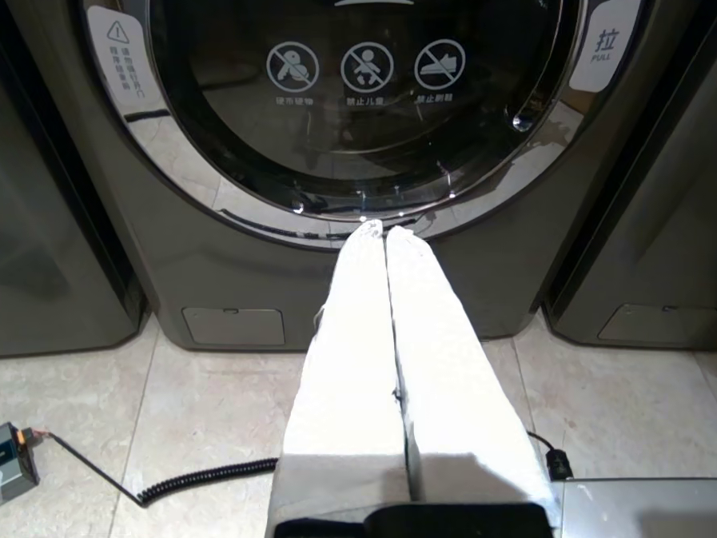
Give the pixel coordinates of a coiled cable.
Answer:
[199, 480]

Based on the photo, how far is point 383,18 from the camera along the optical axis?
50.6cm

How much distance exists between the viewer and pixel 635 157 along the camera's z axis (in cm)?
69.7

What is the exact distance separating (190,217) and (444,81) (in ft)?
1.156

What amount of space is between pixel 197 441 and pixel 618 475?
0.682 m

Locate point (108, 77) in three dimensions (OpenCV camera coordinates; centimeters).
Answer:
(-25.0, -19.2, 51.6)

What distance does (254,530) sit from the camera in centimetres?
77.3

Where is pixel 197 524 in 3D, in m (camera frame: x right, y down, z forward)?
(-0.241, 0.383, 0.773)

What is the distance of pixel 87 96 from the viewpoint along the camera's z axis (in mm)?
540

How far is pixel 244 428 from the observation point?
0.868m

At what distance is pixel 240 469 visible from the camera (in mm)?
814

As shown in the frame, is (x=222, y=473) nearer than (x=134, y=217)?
No

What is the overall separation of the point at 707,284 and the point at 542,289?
24.0cm

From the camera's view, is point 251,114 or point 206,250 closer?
point 251,114

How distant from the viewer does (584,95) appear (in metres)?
0.583

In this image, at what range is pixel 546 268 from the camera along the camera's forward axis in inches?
32.78

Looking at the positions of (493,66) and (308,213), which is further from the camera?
(308,213)

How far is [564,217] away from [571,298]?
228 mm
